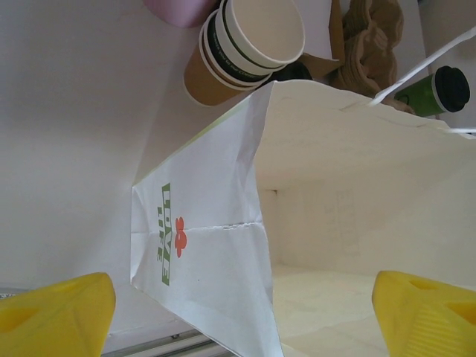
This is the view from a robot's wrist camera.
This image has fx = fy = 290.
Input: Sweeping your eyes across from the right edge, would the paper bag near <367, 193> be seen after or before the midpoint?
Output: Before
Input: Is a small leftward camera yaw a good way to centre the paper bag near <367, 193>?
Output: No
